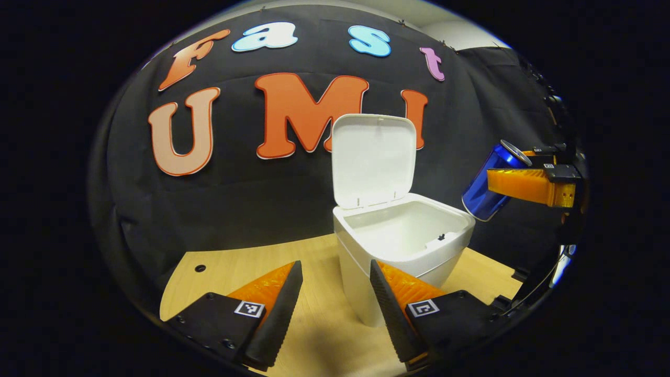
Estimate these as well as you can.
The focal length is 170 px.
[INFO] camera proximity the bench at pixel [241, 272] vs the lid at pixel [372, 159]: The lid.
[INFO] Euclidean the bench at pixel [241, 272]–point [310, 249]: 31.1 cm.
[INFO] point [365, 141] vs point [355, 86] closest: Point [365, 141].
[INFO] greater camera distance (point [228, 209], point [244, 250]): Point [244, 250].
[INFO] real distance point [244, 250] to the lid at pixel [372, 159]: 67.2 cm.
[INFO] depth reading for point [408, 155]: 33.9 cm.
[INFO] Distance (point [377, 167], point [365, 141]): 6.4 cm.
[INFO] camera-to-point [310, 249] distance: 66.3 cm.
